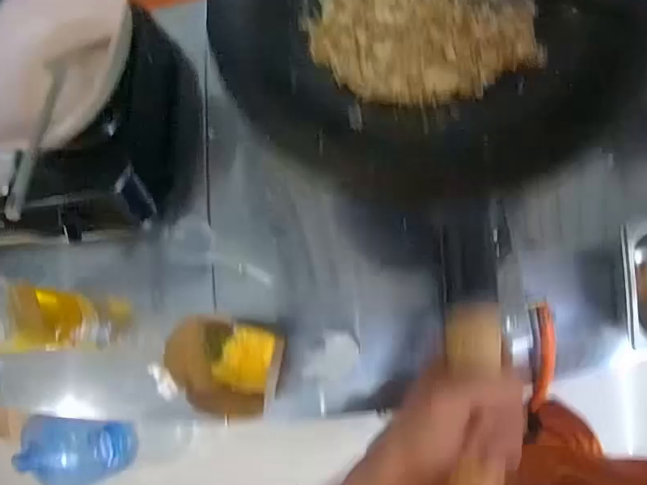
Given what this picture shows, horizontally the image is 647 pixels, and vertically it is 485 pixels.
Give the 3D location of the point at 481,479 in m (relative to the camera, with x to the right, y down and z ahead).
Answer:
(0.094, 0.150, 0.271)

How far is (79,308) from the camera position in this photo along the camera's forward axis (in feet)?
2.155

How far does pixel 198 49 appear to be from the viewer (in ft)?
2.362

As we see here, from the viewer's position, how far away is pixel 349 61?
45.5cm

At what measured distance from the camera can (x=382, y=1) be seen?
0.455 metres

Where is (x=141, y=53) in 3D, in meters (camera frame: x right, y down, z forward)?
(-0.286, -0.284, 0.691)

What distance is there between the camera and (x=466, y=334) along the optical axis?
0.994 ft

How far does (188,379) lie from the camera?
58.5 cm

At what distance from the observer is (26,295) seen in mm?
574

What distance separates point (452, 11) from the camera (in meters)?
0.446

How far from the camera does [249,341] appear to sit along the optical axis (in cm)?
64.9
